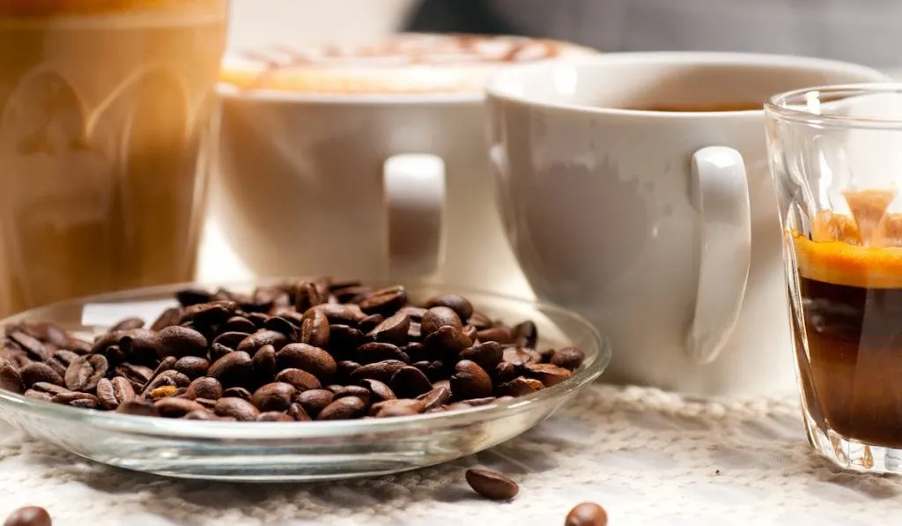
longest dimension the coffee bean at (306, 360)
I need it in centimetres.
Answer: My estimate is 1.1 centimetres.
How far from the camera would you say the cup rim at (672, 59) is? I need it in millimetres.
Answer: That's 380 millimetres.
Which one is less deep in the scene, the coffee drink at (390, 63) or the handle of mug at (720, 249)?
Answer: The handle of mug.
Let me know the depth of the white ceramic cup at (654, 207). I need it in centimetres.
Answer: Roughly 33.1 centimetres.
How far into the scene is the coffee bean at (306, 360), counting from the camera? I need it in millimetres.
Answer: 307 millimetres, roughly.
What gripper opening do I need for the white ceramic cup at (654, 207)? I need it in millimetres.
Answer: I'd estimate 81 millimetres.
